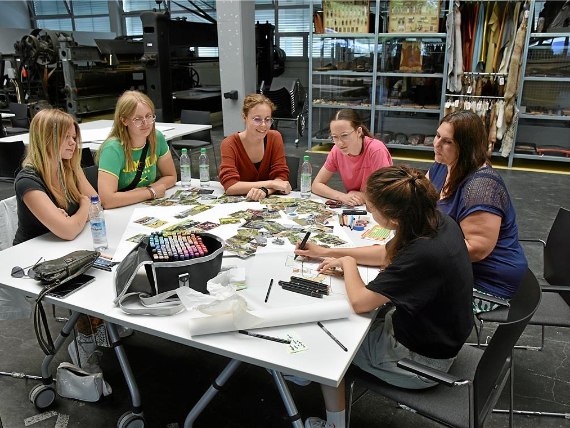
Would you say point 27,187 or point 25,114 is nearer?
point 27,187

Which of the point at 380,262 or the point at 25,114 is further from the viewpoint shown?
the point at 25,114

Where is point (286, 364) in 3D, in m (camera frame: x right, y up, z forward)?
(0.00, -0.45, 1.34)

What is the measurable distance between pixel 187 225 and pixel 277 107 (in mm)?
5463

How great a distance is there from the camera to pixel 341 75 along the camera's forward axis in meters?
7.19

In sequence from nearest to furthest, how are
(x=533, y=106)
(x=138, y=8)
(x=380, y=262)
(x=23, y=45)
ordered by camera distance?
(x=380, y=262) → (x=533, y=106) → (x=23, y=45) → (x=138, y=8)

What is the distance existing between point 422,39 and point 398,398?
618cm

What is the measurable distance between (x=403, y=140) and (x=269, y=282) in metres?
5.88

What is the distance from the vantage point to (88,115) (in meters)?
10.6

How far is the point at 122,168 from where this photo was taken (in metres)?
2.76

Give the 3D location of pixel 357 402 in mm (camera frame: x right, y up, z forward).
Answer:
(354, -917, 2156)

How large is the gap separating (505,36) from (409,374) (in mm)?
5974

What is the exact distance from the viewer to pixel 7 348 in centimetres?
262

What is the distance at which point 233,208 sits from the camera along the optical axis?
105 inches

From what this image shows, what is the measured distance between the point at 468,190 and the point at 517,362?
115 centimetres

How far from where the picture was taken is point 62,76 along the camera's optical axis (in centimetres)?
928

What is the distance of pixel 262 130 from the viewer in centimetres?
294

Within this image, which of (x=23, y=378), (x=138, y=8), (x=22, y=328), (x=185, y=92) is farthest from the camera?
(x=138, y=8)

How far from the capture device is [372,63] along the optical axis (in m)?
6.92

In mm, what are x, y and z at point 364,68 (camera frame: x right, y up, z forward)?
(1252, 2287, 6984)

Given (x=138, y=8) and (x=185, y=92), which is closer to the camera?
(x=185, y=92)

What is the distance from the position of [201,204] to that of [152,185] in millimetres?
385

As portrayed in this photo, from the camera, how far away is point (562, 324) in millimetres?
1981
